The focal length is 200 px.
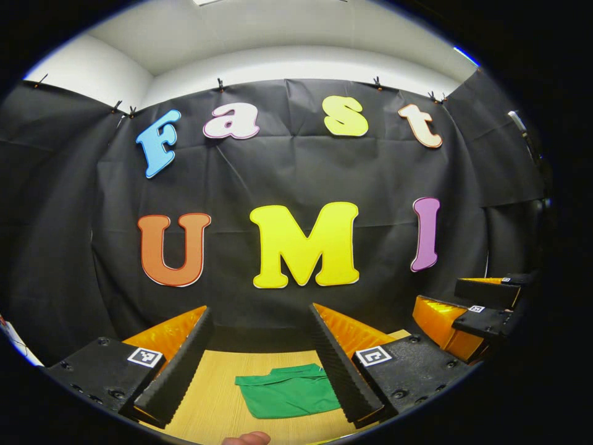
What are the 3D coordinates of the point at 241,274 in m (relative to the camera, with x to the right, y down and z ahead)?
(-0.171, 0.189, 0.594)

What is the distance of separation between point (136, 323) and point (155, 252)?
0.395m

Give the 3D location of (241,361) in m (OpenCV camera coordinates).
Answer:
(-0.174, 0.578, 0.534)

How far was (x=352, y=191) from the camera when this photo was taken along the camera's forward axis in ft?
2.127

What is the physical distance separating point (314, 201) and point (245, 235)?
0.828 feet

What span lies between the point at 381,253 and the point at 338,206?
0.773 ft

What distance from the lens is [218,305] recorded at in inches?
22.57

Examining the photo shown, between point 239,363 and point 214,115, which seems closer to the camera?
point 239,363

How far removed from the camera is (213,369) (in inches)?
18.96

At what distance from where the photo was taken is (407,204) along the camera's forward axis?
0.625 m

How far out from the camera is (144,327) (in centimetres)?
52.1

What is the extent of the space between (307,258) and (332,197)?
236 mm

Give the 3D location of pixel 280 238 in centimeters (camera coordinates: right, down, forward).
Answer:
(-5.0, 5.6, 61.0)

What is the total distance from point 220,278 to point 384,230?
0.579 metres

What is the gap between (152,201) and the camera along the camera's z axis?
1.961 feet

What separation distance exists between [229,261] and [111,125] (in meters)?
1.061

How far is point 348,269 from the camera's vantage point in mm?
628

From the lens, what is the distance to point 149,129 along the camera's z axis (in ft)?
2.027

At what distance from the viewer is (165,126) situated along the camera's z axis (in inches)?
24.77
